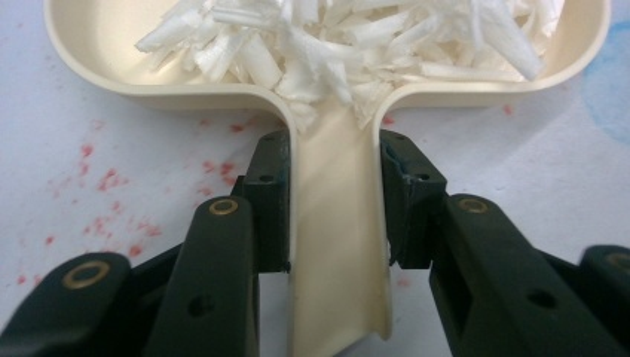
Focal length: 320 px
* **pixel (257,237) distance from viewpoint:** 3 inches.
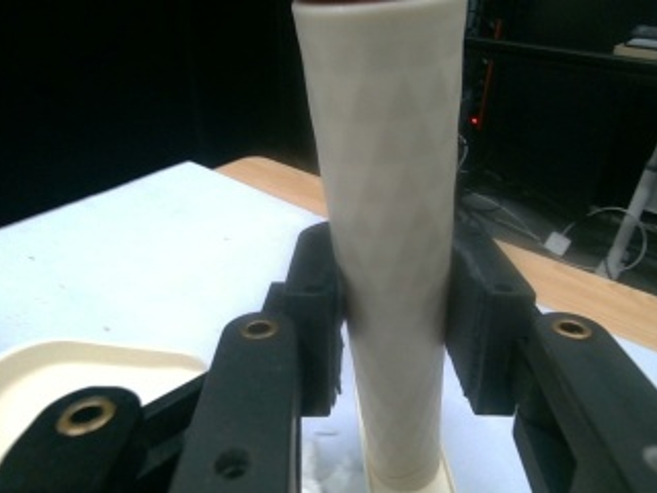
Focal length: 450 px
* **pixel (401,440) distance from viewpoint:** 5 inches.
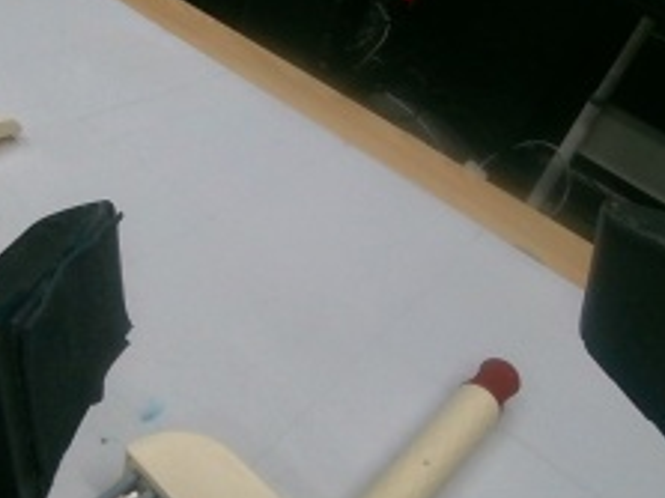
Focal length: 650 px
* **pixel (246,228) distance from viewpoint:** 15 inches.
